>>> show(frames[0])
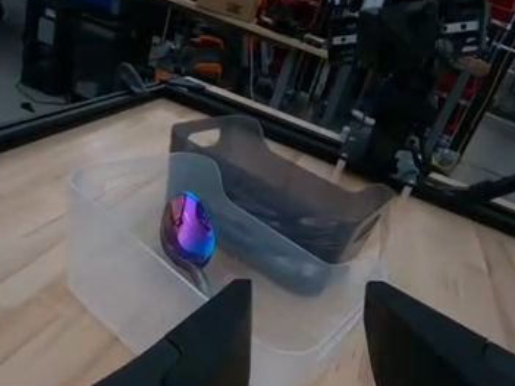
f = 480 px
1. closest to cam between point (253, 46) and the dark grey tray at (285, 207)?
dark grey tray at (285, 207)
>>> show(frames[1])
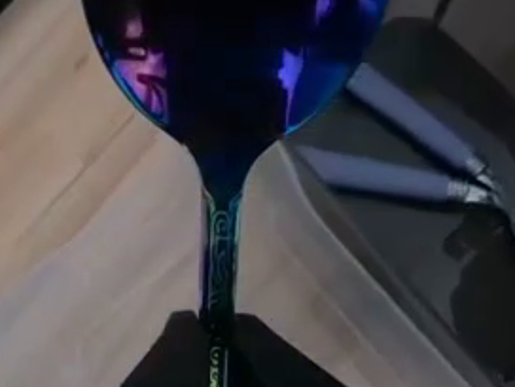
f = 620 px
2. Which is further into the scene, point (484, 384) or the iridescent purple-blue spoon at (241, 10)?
point (484, 384)
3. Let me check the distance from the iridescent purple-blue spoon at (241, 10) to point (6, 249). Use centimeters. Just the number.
25.6
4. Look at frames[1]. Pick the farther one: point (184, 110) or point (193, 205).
point (193, 205)
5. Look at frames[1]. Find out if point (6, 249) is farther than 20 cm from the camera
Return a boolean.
true
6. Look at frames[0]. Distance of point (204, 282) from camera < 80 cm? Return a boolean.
true
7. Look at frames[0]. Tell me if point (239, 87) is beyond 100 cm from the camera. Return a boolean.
true
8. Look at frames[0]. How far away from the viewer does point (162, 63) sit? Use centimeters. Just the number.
288.3
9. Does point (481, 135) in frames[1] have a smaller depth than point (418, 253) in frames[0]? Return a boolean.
true
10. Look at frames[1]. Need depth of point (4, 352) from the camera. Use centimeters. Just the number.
28.0
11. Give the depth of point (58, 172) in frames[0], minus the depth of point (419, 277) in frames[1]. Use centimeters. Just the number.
16.5
